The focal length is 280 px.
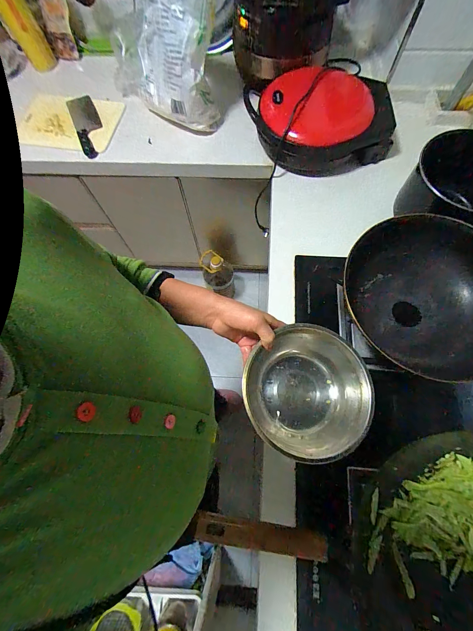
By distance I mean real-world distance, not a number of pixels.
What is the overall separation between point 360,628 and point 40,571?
0.53 m

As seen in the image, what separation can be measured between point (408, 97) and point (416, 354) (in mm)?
805

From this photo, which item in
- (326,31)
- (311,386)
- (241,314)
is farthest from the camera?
(326,31)

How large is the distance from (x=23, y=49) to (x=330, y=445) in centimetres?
151.4

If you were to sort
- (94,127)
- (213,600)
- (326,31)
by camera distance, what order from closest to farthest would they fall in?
1. (326,31)
2. (94,127)
3. (213,600)

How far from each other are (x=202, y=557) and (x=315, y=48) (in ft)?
5.47

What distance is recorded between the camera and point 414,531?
0.44 meters

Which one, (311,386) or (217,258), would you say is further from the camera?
(217,258)

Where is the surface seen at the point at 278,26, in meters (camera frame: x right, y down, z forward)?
(0.116, -0.790, 0.775)

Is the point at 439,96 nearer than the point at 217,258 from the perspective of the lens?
Yes

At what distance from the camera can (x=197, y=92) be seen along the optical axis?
78.5 centimetres

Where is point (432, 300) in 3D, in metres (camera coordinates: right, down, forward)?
(0.396, -0.031, 0.571)

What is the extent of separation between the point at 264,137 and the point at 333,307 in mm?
502

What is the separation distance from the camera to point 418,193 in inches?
26.34

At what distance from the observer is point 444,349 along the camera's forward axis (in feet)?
1.79

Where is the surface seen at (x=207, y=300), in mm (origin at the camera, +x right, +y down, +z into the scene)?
(-43, -23, 423)

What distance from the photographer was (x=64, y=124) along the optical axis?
894 millimetres

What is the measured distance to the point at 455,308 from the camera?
55.1cm

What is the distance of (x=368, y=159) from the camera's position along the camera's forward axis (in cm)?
78.6

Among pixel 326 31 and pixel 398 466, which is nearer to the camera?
pixel 398 466

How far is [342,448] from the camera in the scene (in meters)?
0.38

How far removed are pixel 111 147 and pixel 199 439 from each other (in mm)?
918

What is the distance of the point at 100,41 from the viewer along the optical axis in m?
1.01
